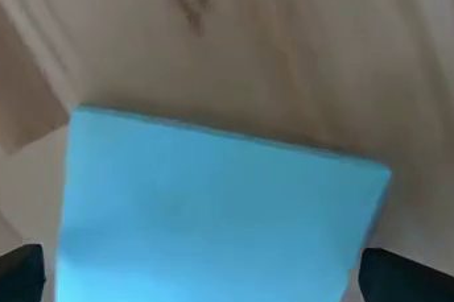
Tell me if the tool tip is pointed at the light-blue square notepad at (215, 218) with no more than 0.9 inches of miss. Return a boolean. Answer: true
